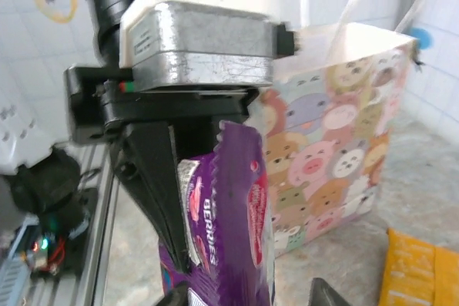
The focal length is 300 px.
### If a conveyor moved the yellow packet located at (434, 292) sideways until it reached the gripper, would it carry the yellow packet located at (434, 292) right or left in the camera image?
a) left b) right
a

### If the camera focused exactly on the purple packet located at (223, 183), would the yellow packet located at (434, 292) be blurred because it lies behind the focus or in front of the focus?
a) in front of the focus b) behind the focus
b

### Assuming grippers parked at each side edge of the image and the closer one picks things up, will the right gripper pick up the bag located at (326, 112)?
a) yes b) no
a

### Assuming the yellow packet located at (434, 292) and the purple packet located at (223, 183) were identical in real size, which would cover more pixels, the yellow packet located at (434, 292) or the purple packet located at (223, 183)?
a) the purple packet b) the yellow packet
a

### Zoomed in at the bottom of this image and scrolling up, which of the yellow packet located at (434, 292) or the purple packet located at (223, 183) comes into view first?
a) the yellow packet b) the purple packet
a

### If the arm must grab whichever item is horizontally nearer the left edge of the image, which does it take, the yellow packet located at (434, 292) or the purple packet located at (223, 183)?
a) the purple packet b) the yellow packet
a

